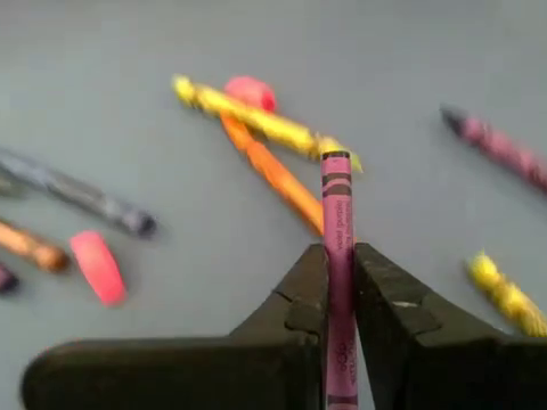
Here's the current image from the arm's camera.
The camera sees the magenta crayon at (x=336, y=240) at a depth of 9.8 cm.
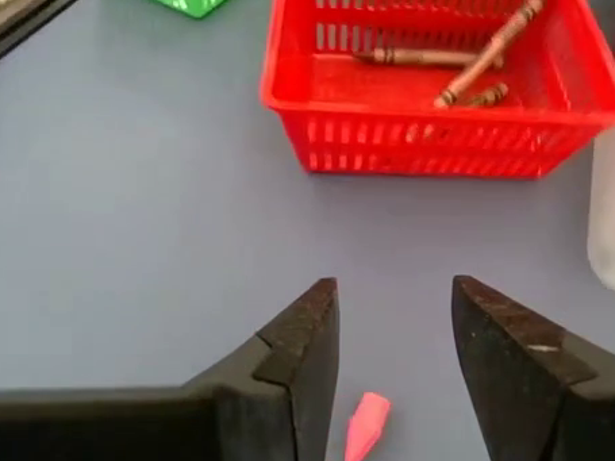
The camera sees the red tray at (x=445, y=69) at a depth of 25.7 cm.
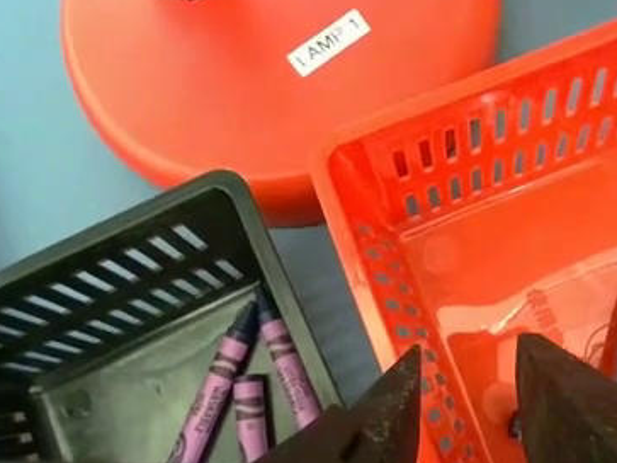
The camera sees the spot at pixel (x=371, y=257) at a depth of 13.2 cm.
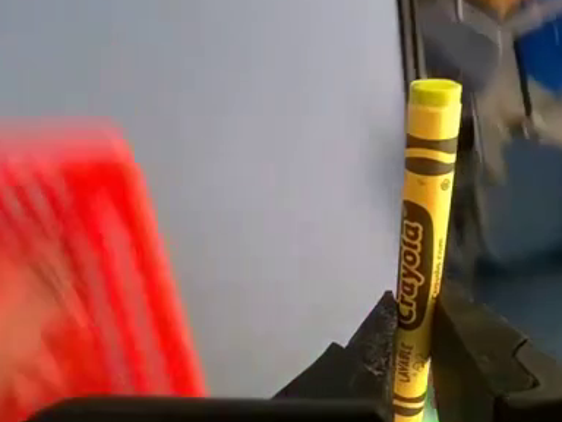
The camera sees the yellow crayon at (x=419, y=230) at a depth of 8.1 cm.
